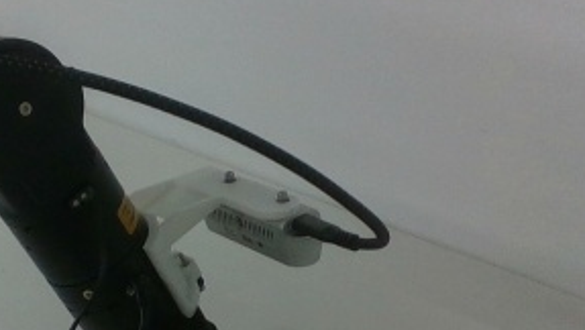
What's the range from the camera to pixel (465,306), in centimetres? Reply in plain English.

It's roughly 66.8 centimeters from the lens.

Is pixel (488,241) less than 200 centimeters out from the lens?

Yes.

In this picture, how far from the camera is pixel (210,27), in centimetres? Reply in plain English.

It's 74.4 centimeters away.

